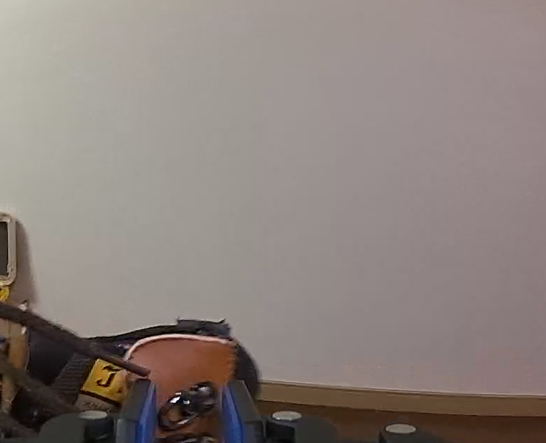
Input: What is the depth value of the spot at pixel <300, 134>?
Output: Roughly 153.1 cm.
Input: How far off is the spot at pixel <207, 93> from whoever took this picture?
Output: Roughly 156.5 cm.
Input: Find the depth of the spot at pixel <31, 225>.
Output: Roughly 175.9 cm.
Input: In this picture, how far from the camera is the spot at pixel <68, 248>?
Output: Roughly 174.2 cm.
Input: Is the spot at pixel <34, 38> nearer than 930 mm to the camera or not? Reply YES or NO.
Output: NO.
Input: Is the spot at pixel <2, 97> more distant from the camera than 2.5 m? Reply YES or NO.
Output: NO.
